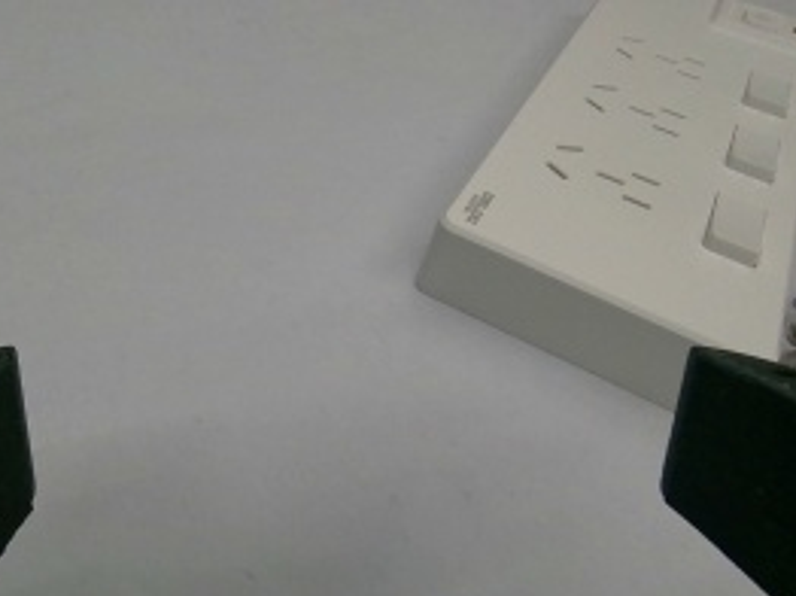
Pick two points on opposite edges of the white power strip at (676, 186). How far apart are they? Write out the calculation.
Physical size ≈ 8.5 cm
Opposite edges: (520, 112), (791, 241)
Apparent size = √((791 - 520)² + (241 - 112)²) = 300 px
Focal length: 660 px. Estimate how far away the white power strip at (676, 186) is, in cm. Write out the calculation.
Distance from the camera = focal length × physical size / apparent size = 660 × 8.5 / 300 = 18.7 cm
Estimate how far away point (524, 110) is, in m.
0.208
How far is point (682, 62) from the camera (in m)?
0.240
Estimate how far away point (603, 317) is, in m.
0.165
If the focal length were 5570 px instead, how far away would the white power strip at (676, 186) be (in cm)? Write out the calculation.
Distance from the camera = focal length × physical size / apparent size = 5570 × 8.5 / 300 = 157.8 cm
